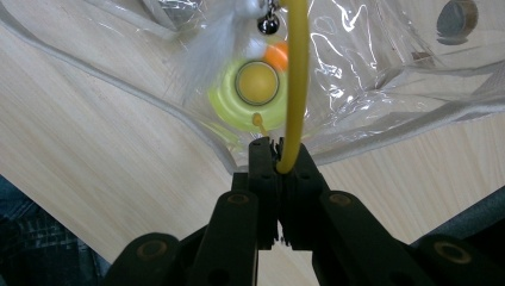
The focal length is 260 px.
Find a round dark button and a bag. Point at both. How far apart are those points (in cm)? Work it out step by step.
Round dark button: at (455, 20), depth ~ 28.9 cm
Bag: at (368, 72), depth ~ 29.7 cm
Difference across the image ~ 10.9 cm
Depth difference = 29.7 - 28.9 = 0.8 cm
Total distance = sqrt(difference across the image**2 + depth difference**2) = sqrt(10.9**2 + 0.8**2) = 10.9 cm
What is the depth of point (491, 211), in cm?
116.9
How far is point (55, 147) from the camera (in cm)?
28.4
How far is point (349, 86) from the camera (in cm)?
30.0
